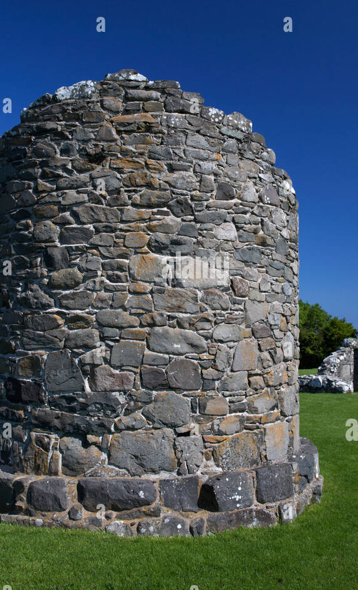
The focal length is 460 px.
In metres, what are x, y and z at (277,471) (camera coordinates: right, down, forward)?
(1.17, 2.09, 5.41)

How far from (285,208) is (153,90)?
2342 millimetres

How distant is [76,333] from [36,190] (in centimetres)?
175

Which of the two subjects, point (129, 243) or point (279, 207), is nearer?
point (129, 243)

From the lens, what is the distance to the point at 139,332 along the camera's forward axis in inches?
200

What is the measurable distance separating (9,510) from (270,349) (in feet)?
11.6

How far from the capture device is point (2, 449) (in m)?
5.33

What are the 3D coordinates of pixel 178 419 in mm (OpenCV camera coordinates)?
(0, 1370, 5073)

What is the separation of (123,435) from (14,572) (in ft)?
5.08

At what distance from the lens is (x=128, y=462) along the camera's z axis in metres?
4.96

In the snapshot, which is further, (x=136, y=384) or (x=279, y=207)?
(x=279, y=207)

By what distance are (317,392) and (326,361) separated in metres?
1.70

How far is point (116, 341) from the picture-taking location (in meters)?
5.07

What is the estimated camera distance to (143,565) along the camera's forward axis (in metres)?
4.19

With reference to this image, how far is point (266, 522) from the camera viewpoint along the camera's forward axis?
5.16 meters

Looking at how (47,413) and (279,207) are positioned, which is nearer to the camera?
(47,413)

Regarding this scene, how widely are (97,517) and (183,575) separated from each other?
117 cm

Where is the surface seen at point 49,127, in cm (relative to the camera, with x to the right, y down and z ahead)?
(-151, -196, 544)

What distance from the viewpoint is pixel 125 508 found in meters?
4.81

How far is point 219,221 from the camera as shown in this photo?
5.48 meters

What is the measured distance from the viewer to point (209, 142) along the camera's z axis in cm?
552
